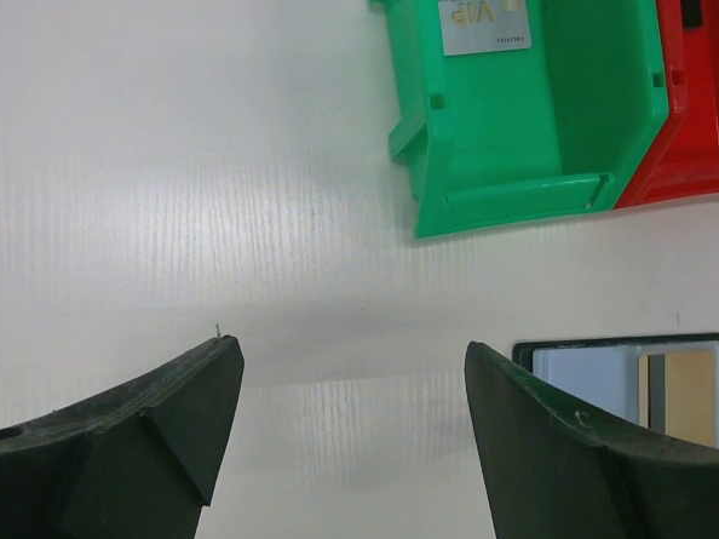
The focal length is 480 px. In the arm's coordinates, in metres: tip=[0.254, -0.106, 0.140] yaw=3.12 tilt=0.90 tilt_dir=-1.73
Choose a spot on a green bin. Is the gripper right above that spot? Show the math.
Green bin: pixel (534, 99)
Going straight down, the gripper lands at: (317, 320)
Offset right in the image: about 0.130 m
Offset up in the image: about 0.136 m
Image right, in the arm's axes = (cos(yaw), sin(yaw)) = (cos(3.12), sin(3.12)) = (-1.000, 0.022)
Image up, in the arm's axes = (-sin(yaw), cos(yaw)) = (-0.022, -1.000)
Move = offset right * image right + offset up * image up = 0.130 * (-1.000, 0.022) + 0.136 * (-0.022, -1.000) = (-0.133, -0.133) m
New position = tip + move = (0.254, -0.106) + (-0.133, -0.133) = (0.121, -0.239) m
Distance to move = sqrt((-0.133)^2 + (-0.133)^2) = 0.188 m
Lined up (within 0.02 m)? 0.188 >= 0.02, so no
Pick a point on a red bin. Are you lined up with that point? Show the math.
Red bin: pixel (697, 132)
Going straight down, the gripper lands at: (317, 320)
Offset right in the image: about 0.242 m
Offset up in the image: about 0.122 m
Image right, in the arm's axes = (cos(yaw), sin(yaw)) = (cos(3.12), sin(3.12)) = (-1.000, 0.022)
Image up, in the arm's axes = (-sin(yaw), cos(yaw)) = (-0.022, -1.000)
Move = offset right * image right + offset up * image up = 0.242 * (-1.000, 0.022) + 0.122 * (-0.022, -1.000) = (-0.245, -0.117) m
New position = tip + move = (0.254, -0.106) + (-0.245, -0.117) = (0.009, -0.223) m
Distance to move = sqrt((-0.245)^2 + (-0.117)^2) = 0.272 m
Lined up (within 0.02 m)? 0.272 >= 0.02, so no
